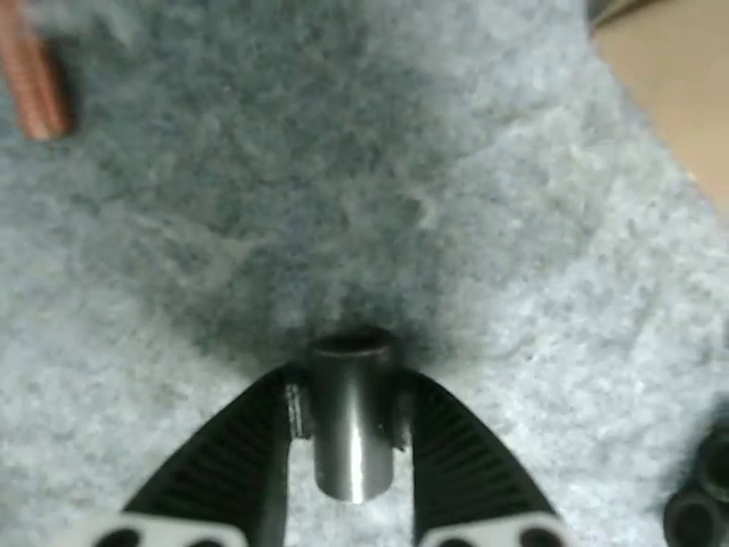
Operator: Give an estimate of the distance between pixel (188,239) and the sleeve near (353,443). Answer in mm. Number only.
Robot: 55
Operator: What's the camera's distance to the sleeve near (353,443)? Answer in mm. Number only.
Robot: 110
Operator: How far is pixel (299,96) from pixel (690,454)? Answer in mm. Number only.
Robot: 128
